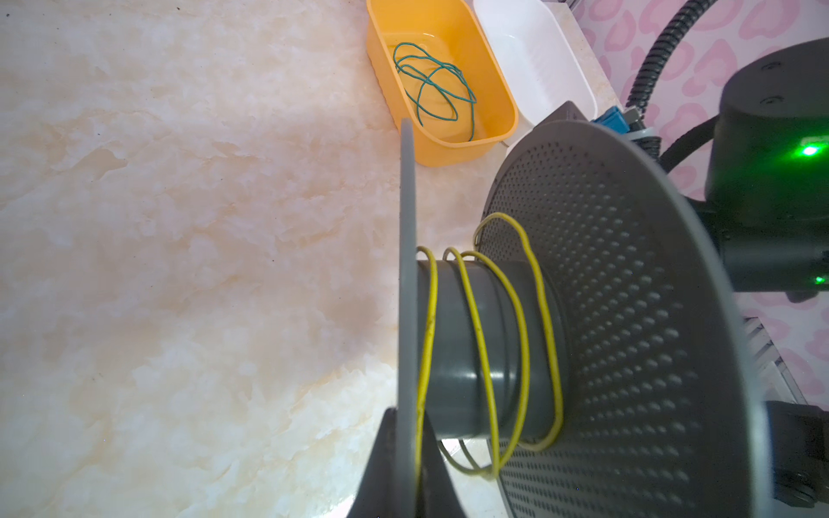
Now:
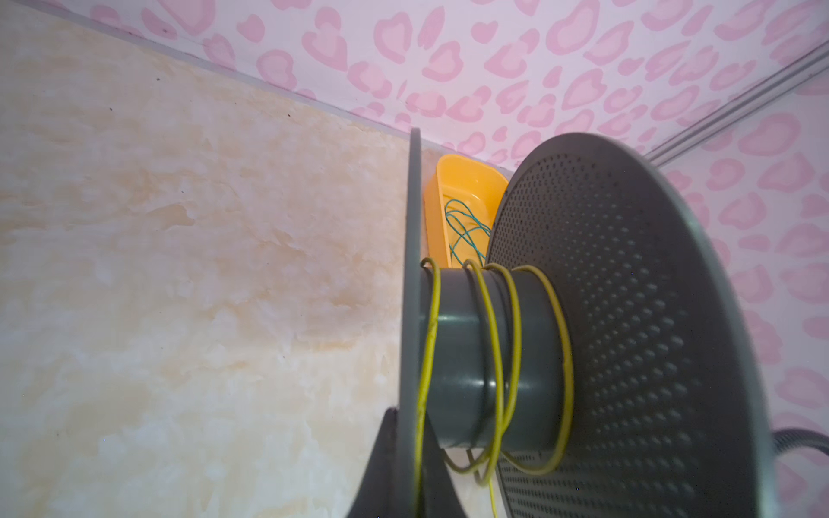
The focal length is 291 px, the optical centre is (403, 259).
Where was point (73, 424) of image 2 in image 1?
[102, 369]
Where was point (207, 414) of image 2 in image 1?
[219, 328]
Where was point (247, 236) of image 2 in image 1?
[188, 159]
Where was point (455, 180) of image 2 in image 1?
[398, 24]
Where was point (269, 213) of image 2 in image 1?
[202, 128]
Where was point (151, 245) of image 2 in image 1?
[93, 198]
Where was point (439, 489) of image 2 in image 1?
on the gripper
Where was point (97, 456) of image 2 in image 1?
[136, 386]
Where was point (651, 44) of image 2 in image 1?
out of view
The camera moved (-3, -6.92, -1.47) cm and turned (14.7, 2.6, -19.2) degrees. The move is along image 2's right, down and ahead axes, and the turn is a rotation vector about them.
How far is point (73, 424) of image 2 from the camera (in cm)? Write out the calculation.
Match in image 1: (102, 369)
Lens distortion: small, but non-square pixels can throw off triangulation
Depth by eye ≈ 23.3 cm
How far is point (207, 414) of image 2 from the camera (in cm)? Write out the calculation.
Match in image 1: (219, 328)
Lens distortion: small, but non-square pixels can throw off triangulation
Depth by eye ≈ 27.3 cm
